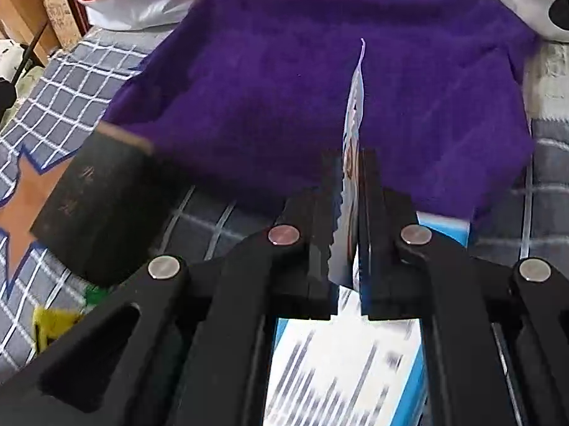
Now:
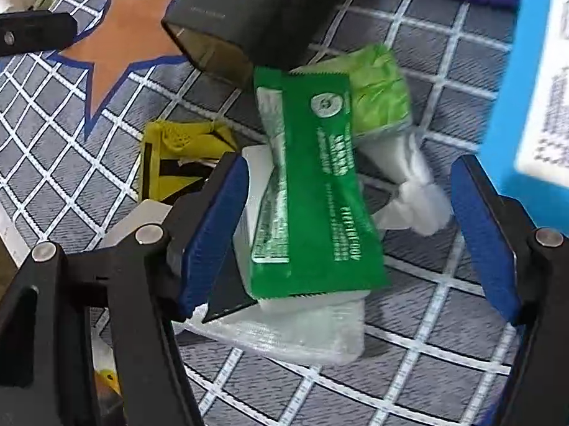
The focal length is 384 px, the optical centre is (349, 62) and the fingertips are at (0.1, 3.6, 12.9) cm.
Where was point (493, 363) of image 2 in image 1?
out of view
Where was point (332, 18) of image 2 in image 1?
[167, 223]
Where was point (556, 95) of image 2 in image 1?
[294, 362]
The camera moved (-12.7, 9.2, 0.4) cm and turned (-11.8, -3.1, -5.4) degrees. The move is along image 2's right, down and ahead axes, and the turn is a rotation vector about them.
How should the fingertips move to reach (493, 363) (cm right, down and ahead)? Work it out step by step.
In image 1: out of view, so can't triangulate
Depth by eye ≈ 13.9 cm
Right of the camera ≈ 7.3 cm
Down from the camera ≈ 15.3 cm
Offset = (right, down, depth) - fingertips = (7.3, 15.3, 13.9) - (0.1, 3.6, 12.9) = (7.2, 11.7, 1.0) cm
Between the fingers? no
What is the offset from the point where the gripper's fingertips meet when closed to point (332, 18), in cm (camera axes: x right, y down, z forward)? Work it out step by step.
In image 1: (167, 223)
Lens distortion: too large to triangulate
Depth by eye ≈ 28.5 cm
Right of the camera = (x - centre x) · depth / focal length = (332 - 349) · 28.5 / 384 = -1.3 cm
Down from the camera = (y - centre y) · depth / focal length = (18 - 62) · 28.5 / 384 = -3.3 cm
Offset = (right, down, depth) - fingertips = (-1.3, -3.3, 28.5) - (0.1, 3.6, 12.9) = (-1.4, -6.9, 15.6) cm
Between the fingers? no
